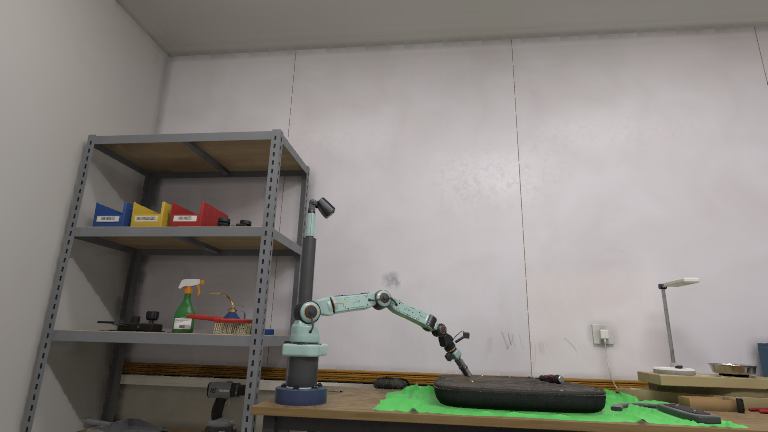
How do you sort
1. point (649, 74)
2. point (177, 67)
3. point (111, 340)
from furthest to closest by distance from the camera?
point (177, 67)
point (649, 74)
point (111, 340)

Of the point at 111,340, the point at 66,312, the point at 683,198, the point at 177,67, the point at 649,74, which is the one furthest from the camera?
the point at 177,67

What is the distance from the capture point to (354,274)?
2140mm

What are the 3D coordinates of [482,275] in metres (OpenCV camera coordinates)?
(0.468, 0.283, 2.069)

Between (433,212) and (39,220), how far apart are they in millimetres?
1697

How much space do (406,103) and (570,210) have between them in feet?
3.300

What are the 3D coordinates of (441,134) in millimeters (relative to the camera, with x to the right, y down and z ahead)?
(302, -428, 2286)

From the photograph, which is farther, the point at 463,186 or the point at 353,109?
the point at 353,109

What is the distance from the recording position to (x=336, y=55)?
2.491 metres

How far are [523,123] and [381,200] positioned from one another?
83.6 centimetres

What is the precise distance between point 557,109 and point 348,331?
1542 millimetres

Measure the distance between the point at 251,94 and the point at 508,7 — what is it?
4.772 feet

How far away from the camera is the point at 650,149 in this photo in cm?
213.8

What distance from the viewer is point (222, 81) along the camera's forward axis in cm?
253.3

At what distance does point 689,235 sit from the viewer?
2010mm

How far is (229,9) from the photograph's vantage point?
2.231m

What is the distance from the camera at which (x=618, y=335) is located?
76.04 inches

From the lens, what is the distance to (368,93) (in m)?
2.401

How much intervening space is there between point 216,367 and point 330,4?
1.863m

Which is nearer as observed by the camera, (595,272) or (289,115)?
(595,272)

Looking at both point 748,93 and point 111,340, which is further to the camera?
point 748,93

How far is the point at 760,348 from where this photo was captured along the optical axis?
5.961ft

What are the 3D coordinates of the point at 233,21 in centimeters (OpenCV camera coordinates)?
(-80.1, -103.5, 231.7)
